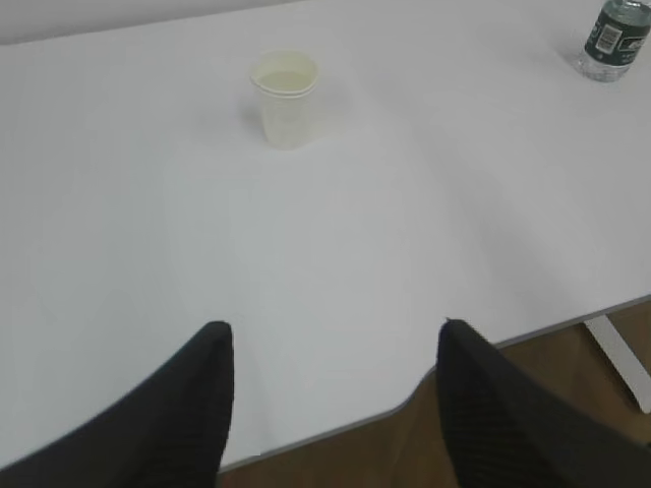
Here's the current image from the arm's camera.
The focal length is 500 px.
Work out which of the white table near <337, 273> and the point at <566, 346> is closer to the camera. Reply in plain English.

Should be the white table near <337, 273>.

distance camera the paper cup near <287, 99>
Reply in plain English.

19.4 inches, roughly.

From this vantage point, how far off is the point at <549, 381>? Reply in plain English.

It's roughly 46.2 inches from the lens.

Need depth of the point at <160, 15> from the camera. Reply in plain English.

I'd say 28.8 inches.

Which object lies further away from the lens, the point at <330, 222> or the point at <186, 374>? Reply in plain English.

The point at <330, 222> is more distant.

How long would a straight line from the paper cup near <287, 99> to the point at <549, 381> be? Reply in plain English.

That's roughly 39.6 inches.

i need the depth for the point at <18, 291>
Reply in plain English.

That's 17.6 inches.

